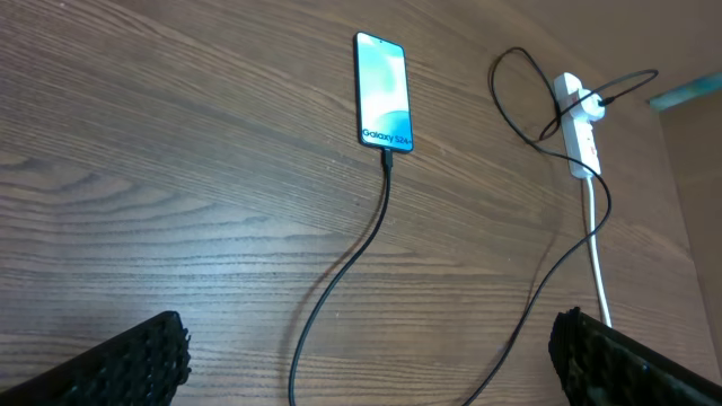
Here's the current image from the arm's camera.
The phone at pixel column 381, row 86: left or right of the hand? Should be right.
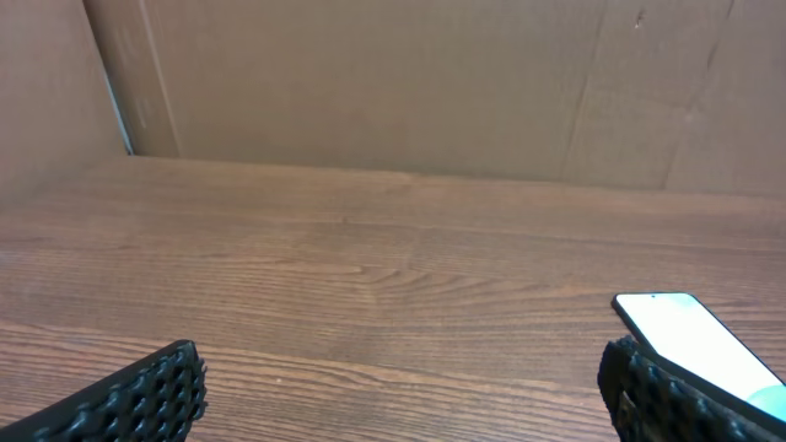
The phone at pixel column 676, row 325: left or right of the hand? Should be right.
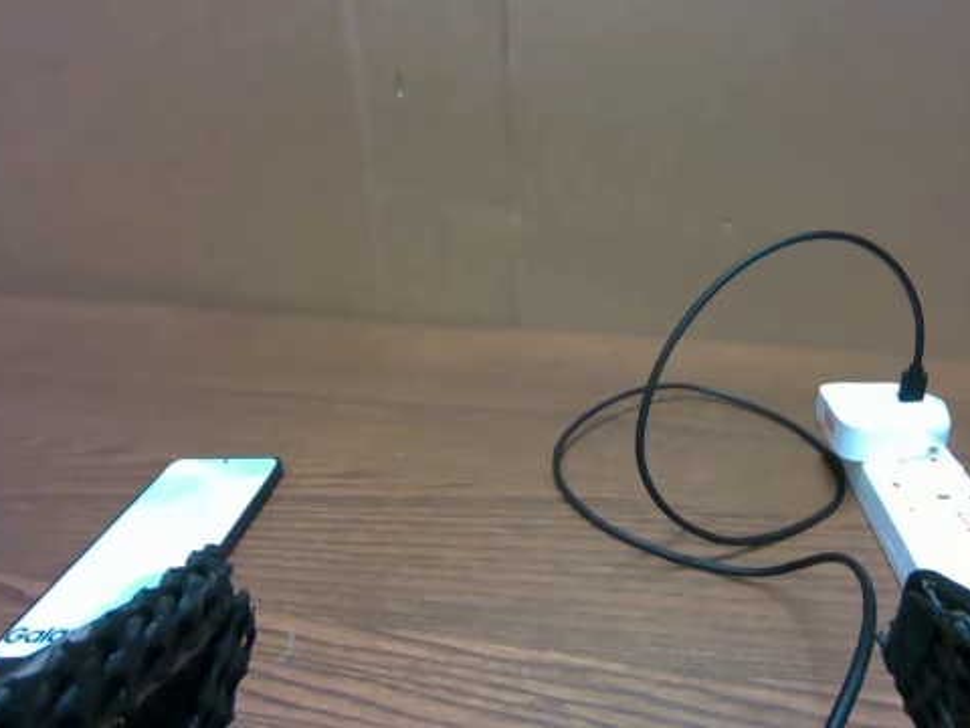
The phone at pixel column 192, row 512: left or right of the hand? Should be left.
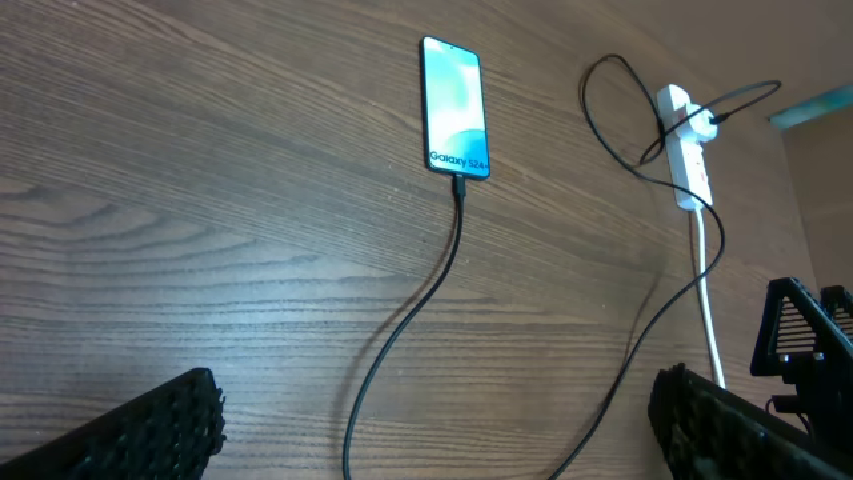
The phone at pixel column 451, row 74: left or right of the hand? Should be right.
